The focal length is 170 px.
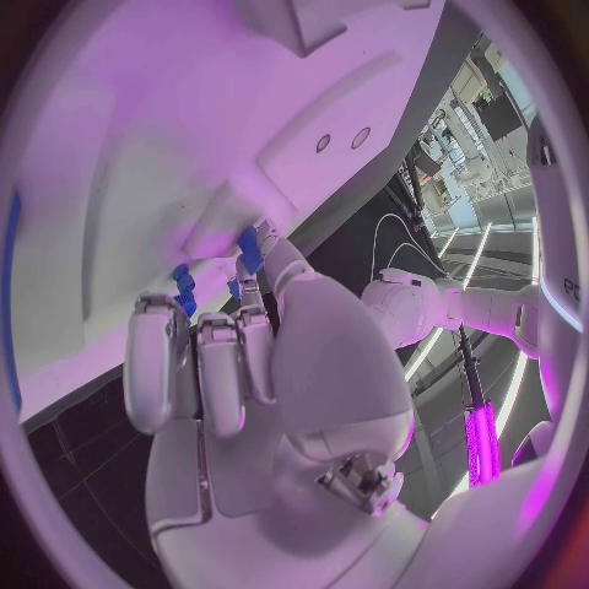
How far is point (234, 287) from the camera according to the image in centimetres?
21.3

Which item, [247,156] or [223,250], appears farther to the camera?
[223,250]

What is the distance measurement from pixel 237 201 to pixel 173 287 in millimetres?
85

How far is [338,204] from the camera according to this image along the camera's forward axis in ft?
0.95

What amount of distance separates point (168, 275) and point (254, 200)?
0.08 m

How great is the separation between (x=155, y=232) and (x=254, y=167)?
0.208 feet

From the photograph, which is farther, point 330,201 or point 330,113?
point 330,201

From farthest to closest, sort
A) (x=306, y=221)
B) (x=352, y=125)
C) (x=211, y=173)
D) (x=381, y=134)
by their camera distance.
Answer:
(x=306, y=221) → (x=381, y=134) → (x=352, y=125) → (x=211, y=173)

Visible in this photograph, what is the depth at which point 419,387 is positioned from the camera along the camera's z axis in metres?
2.38

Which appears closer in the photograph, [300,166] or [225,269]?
[300,166]

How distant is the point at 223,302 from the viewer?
29.7 centimetres

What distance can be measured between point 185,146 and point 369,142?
16.8 centimetres

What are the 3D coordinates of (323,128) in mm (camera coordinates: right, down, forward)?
(21, -81, 81)

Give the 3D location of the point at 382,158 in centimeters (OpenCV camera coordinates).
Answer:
(16.5, -19.2, 22.8)

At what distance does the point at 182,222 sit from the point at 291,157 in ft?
0.24

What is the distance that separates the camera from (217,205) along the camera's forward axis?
8.8 centimetres

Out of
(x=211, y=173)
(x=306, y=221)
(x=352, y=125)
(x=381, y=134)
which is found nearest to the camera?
(x=211, y=173)

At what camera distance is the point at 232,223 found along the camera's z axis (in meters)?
0.11

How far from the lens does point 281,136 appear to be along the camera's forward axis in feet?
0.25

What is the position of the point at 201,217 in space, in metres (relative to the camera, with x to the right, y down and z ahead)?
(-0.053, -0.037, 0.088)

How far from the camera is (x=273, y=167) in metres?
0.09

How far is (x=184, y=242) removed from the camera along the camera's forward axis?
94mm

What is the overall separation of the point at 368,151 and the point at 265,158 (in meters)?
0.14
